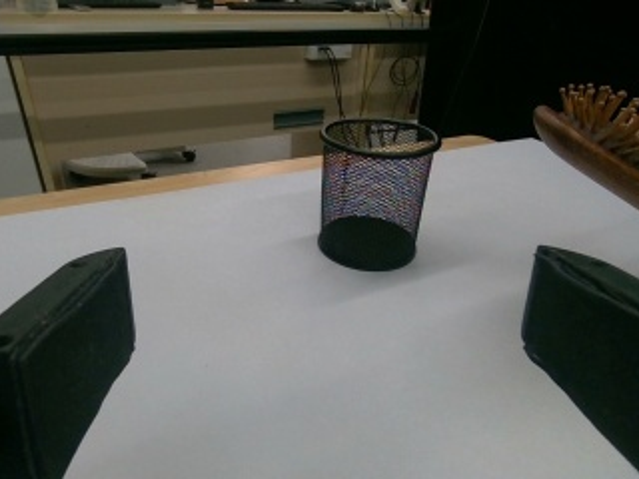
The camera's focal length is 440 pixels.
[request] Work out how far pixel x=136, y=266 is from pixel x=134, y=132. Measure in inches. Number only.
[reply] 47.6
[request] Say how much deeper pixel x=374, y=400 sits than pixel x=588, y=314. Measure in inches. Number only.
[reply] 6.2
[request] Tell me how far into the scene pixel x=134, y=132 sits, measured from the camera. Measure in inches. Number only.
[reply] 54.3
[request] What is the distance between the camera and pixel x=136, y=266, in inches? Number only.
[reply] 12.9
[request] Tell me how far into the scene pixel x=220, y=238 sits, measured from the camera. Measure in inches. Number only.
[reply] 14.7
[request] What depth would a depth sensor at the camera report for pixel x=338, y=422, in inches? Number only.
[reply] 8.8
